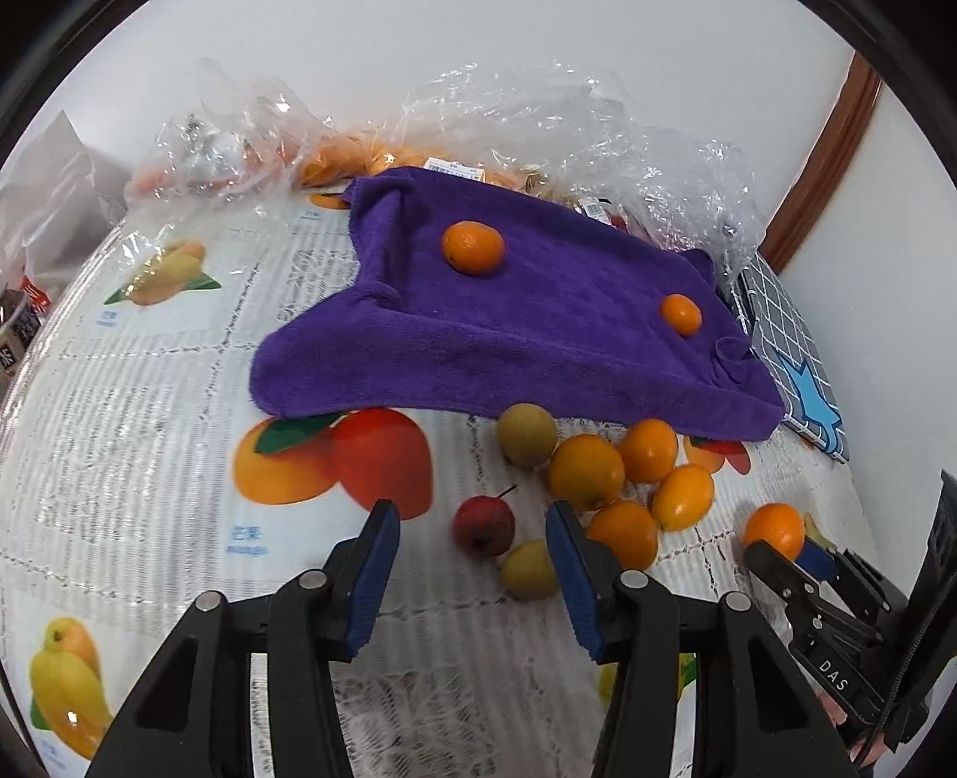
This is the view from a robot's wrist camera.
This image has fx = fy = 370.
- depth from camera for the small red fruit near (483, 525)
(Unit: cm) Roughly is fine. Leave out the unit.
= 13
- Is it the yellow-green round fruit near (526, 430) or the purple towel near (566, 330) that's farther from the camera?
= purple towel
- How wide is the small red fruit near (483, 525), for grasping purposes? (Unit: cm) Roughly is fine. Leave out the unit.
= 2
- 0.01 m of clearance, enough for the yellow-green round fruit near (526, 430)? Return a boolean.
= False
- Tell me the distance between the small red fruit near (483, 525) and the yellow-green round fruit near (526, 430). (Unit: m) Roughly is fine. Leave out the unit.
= 0.05
